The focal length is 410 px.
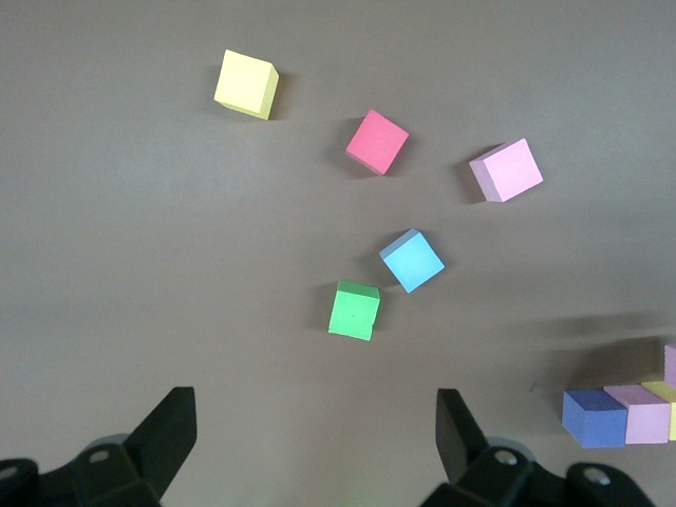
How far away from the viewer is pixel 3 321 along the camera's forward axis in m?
0.628

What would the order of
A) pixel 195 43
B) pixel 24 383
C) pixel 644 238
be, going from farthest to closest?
pixel 24 383 > pixel 644 238 > pixel 195 43

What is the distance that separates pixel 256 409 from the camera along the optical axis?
2.141ft

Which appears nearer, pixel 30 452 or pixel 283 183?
pixel 283 183

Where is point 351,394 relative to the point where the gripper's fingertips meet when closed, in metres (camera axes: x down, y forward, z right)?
(0.154, 0.484, 0.026)

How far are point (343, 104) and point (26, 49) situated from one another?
443 mm

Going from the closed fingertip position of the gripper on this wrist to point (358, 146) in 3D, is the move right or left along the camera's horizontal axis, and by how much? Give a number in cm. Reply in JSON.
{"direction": "right", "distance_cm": 3.2}

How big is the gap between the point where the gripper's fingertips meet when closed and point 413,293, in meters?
0.470

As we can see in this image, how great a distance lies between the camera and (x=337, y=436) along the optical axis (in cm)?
66.1

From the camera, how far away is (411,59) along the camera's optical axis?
1.842 ft

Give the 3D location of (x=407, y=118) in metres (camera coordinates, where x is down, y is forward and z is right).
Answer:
(-0.196, 0.575, 0.093)

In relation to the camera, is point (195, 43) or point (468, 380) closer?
point (195, 43)

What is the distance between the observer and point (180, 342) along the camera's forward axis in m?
0.634

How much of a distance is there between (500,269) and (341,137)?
305 millimetres

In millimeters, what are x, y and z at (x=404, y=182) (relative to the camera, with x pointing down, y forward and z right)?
(-109, 591, 90)

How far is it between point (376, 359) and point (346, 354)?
0.154 ft

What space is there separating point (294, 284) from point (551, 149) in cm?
42.2

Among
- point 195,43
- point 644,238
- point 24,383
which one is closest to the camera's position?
point 195,43

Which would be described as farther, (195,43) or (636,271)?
(636,271)

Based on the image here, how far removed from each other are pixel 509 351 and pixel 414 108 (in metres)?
0.394

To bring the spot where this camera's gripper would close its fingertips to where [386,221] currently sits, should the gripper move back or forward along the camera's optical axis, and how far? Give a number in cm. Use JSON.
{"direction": "forward", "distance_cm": 43.6}

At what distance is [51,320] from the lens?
628 mm

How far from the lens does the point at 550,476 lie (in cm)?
10.6

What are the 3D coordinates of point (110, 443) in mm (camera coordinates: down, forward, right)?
(50, 109, -62)

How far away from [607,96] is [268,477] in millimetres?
777

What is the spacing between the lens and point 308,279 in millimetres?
616

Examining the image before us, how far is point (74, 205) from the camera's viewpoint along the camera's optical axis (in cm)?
59.8
